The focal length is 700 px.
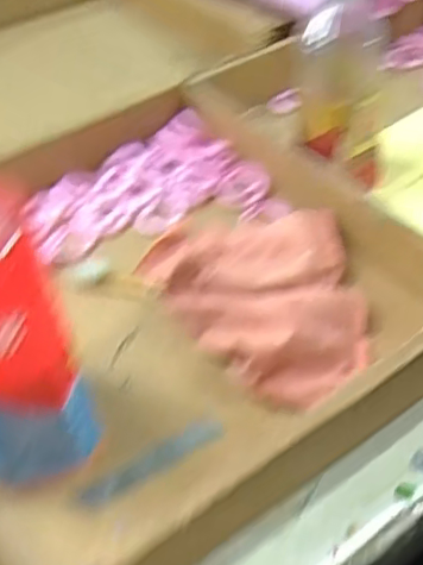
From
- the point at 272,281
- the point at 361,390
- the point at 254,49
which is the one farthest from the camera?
the point at 254,49

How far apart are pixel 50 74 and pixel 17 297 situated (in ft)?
1.77

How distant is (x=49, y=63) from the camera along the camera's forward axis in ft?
2.65

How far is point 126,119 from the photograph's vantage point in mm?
653

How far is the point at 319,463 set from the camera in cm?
41.8

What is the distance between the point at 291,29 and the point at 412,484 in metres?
0.49

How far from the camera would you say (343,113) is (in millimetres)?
525

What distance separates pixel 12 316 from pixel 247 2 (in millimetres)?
564

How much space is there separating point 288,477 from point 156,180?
12.18 inches

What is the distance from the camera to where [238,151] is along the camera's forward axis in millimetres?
631

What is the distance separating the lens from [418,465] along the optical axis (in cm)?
41.6

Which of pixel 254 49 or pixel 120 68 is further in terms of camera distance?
pixel 120 68

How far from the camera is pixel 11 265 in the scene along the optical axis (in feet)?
1.10

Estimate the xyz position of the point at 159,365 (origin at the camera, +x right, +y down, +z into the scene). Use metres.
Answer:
(-0.035, 0.058, 0.492)

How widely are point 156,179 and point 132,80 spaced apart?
10.06 inches

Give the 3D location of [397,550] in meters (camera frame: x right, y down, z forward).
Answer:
(0.107, 0.154, 0.394)

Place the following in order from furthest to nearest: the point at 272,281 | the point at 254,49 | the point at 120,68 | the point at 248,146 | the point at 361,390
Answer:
the point at 120,68 > the point at 254,49 > the point at 248,146 > the point at 272,281 > the point at 361,390

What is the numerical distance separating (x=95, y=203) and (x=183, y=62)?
28.3 cm

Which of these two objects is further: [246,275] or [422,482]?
[246,275]

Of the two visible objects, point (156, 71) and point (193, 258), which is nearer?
point (193, 258)

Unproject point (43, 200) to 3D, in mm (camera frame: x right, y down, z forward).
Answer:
(-142, -69, 612)

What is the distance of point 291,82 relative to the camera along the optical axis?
2.327 feet

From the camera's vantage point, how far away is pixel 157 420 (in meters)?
0.46
